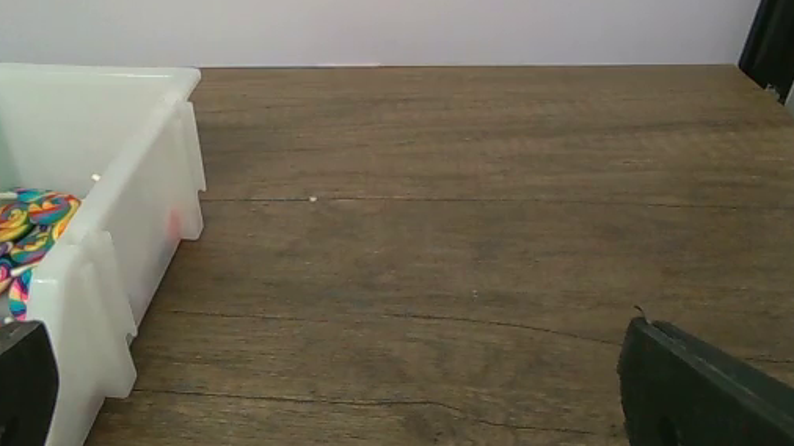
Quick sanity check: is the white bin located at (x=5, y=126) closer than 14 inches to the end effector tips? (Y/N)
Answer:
Y
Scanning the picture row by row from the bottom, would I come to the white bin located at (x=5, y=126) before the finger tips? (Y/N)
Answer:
N
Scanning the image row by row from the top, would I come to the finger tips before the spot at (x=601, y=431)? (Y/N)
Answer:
Y
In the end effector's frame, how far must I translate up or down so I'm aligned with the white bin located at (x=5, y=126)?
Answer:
2.2 inches down
